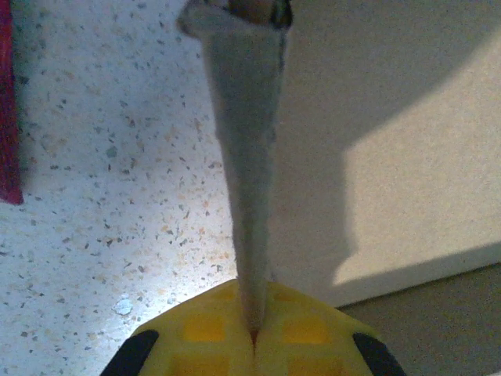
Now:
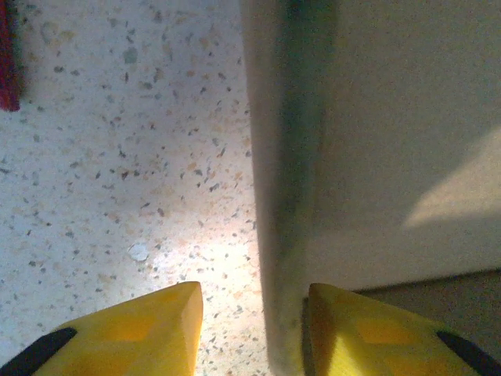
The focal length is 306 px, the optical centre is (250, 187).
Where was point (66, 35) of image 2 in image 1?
[61, 142]
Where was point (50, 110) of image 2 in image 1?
[46, 198]
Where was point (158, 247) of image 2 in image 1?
[140, 299]
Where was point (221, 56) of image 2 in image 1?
[181, 146]
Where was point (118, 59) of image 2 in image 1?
[102, 155]
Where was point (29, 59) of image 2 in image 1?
[30, 162]
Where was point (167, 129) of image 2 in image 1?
[143, 202]
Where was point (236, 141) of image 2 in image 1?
[197, 204]
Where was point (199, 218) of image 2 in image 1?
[173, 269]
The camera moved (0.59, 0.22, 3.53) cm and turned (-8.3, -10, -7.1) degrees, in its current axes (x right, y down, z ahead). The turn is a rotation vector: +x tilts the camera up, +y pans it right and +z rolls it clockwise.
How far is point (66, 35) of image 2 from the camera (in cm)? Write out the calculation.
Same point in image 1: (61, 142)
Lens distortion: small
With the camera's turn undone = (61, 142) rotated by (8.3, 10, 7.1) degrees = (132, 82)
Parallax in x = 132 − 66 = 66 px
Pixels from centre = 132 − 250 = -118 px
Depth = (focal length × move right − pixels from centre × move ahead) / parallax = (306 × 0.59 − (-118) × 3.53) / 66 = (180.54 − (-416.54)) / 66 = 597.08 / 66 = 9.0 cm
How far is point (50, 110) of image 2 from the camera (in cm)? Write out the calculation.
Same point in image 1: (46, 198)
Lens distortion: small
With the camera's turn undone = (46, 198) rotated by (8.3, 10, 7.1) degrees = (117, 134)
Parallax in x = 117 − 50 = 67 px
Pixels from centre = 117 − 250 = -133 px
Depth = (focal length × move right − pixels from centre × move ahead) / parallax = (306 × 0.59 − (-133) × 3.53) / 67 = (180.54 − (-469.49)) / 67 = 650.03 / 67 = 9.7 cm
